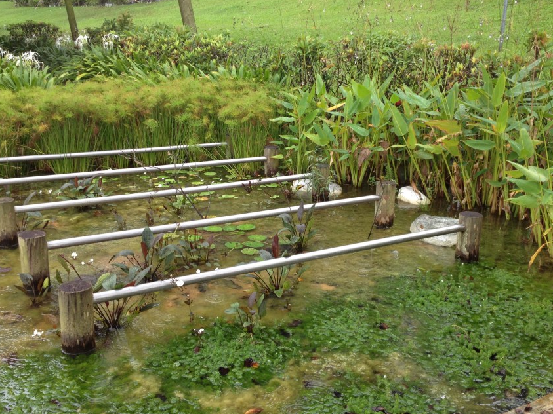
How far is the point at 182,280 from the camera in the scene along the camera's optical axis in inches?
96.2

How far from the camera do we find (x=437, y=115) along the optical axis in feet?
13.3

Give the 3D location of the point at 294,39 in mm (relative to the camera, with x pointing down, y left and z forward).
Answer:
(-1970, -208, 6620)

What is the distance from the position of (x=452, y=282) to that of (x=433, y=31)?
33.9ft

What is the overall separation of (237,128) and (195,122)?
0.40m

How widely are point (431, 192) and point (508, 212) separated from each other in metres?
0.69

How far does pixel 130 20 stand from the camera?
41.0 ft

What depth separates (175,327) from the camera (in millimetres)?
2635

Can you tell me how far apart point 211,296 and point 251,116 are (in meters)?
2.44

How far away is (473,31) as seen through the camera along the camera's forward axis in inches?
459

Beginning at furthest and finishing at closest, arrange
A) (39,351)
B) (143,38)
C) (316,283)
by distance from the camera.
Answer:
(143,38) → (316,283) → (39,351)

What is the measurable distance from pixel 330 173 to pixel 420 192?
0.85m

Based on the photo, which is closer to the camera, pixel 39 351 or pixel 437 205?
pixel 39 351

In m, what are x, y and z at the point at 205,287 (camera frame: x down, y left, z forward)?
(0.44, 0.38, 3.05)

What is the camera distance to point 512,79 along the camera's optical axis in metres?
3.63

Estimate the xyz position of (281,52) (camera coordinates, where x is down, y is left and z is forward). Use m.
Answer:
(-1.79, -0.06, 6.54)

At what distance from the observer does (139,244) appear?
3644 mm

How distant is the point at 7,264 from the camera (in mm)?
3258

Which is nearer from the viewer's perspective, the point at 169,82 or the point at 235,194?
the point at 235,194

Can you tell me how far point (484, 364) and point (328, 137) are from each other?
2476mm

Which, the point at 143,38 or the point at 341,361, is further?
the point at 143,38

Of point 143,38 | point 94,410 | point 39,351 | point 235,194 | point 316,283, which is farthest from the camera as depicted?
point 143,38

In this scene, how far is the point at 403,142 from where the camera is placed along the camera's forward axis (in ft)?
14.4
